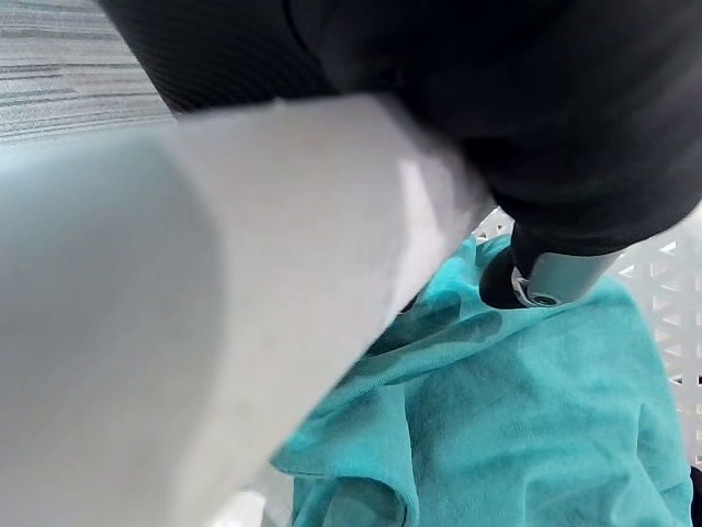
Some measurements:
the depth at the teal garment at pixel column 527, row 417 (cm)?
11.9 centimeters
Need depth of point column 352, row 357 from the camera. Use cm.
6.2 centimeters
Estimate the distance that separates the teal garment at pixel column 527, row 417 and point column 389, row 223. Use cm.
10.2 centimeters
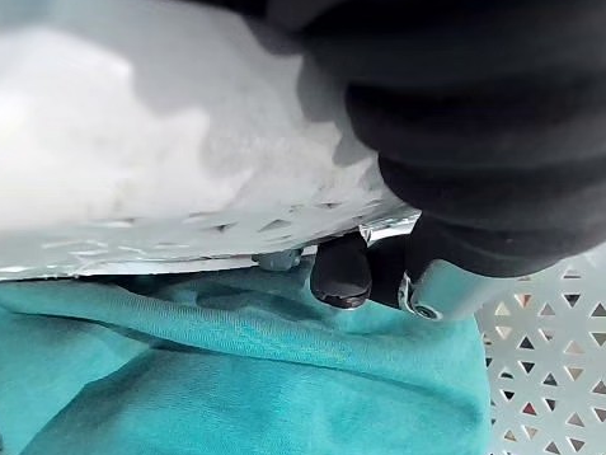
the depth at the teal cloth at pixel column 177, row 430 (cm)?
10.2 centimeters
Need depth of point column 294, row 408 from the camera. Use cm.
10.8 centimeters
Estimate the distance that separates point column 294, row 408 and the teal cloth at pixel column 177, row 430. Use cm.
3.2 centimeters
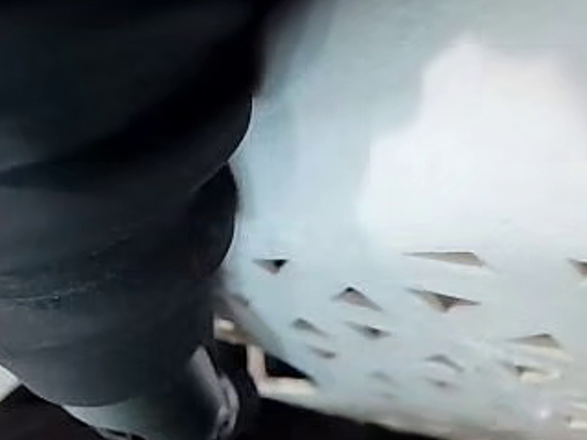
the depth at point column 354, row 234 (cm)?
6.7 centimeters
Need depth of point column 582, row 387 from the camera. Use cm.
7.3 centimeters
Estimate the distance that separates point column 352, row 323 and point column 287, row 234. Use cm.
1.8 centimeters
